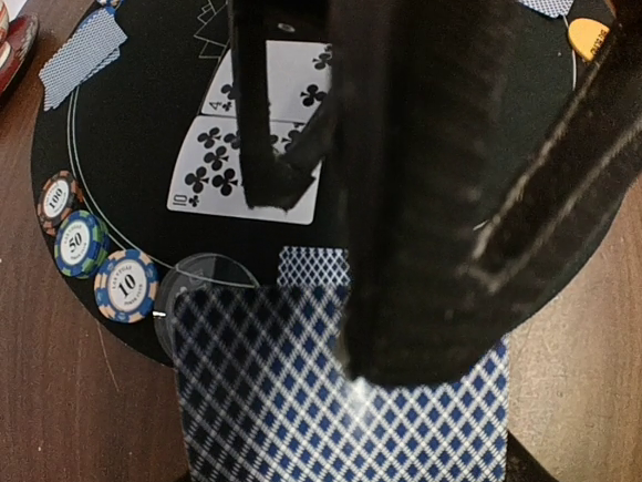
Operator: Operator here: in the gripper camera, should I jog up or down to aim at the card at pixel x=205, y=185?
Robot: up
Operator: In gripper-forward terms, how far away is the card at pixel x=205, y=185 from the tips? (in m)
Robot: roughly 0.119 m
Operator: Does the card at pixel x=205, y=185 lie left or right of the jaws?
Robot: left
